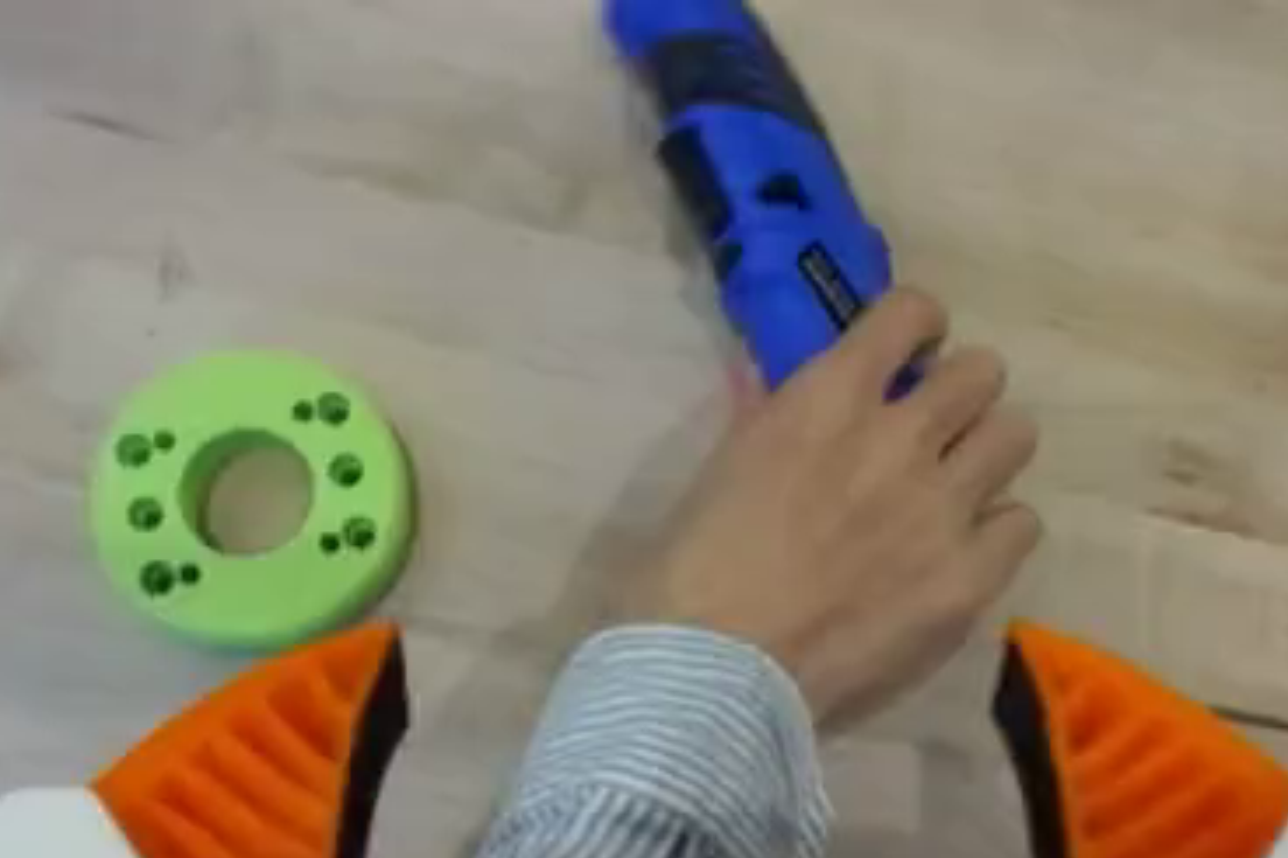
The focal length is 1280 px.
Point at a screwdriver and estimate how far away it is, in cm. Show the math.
Location: (764, 190)
Endpoints: (682, 196), (824, 137)
Span in the image = sqrt((824 - 682)^2 + (196 - 137)^2) = 154 px
Physical span ≈ 4.2 cm
Distance = focal length * physical span / span in the image = 1280 * 4.2 / 154 = 34.9 cm
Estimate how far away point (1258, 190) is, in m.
0.40
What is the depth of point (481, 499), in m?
0.40
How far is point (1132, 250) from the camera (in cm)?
40.3
